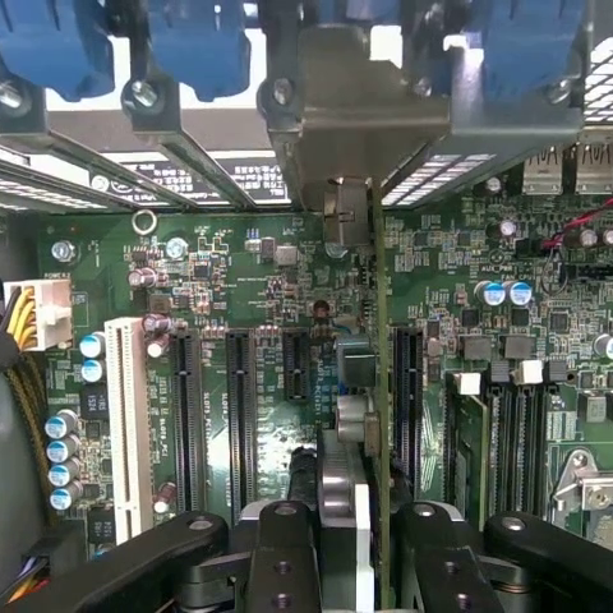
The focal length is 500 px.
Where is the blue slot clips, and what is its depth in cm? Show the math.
Pixel: (196, 44)
Edges: (152, 51), (249, 51)
Span in pixels = 249 - 152 = 97 px
Actual span ~ 1.2 cm
Depth = focal length * actual span / span in pixels = 500 * 1.2 / 97 = 6.2 cm
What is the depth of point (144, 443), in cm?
18.5
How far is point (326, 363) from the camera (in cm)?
18.7
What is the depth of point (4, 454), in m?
0.17
